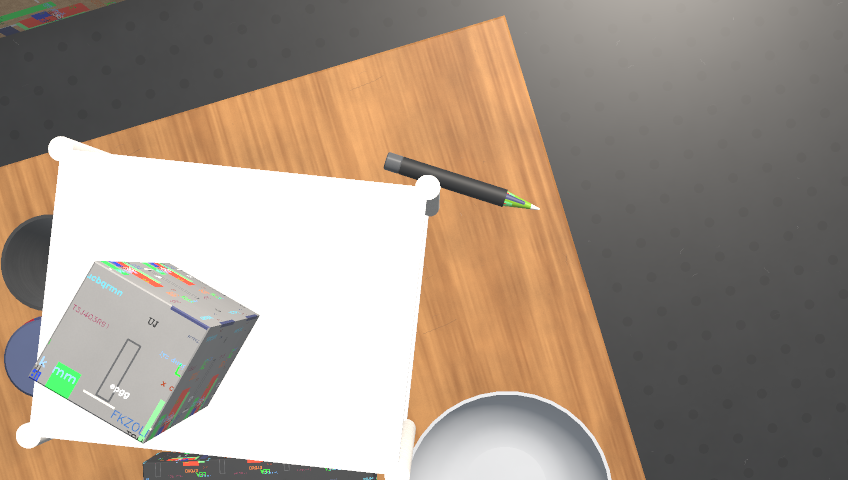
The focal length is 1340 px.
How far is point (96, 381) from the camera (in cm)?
72.4
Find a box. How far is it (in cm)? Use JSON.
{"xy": [143, 346], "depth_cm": 72.4}
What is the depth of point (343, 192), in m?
0.931
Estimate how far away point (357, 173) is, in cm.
120.9
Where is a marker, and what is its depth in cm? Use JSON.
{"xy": [455, 182], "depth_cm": 119.2}
